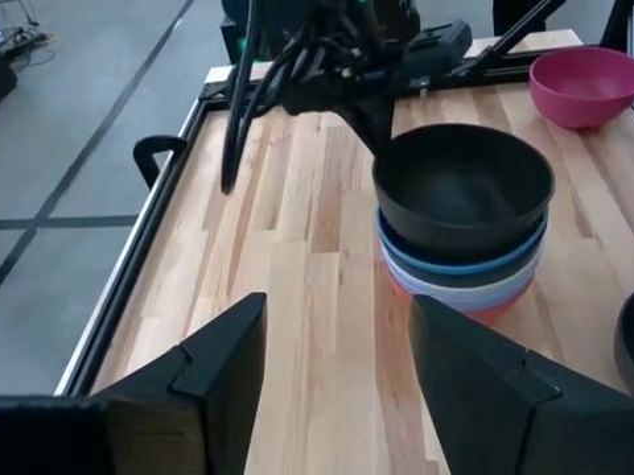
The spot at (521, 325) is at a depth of 0.461 m.
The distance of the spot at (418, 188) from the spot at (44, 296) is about 1.819 m.
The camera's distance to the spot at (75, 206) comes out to 2.122 m.
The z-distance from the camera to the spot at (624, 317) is 0.376 m.
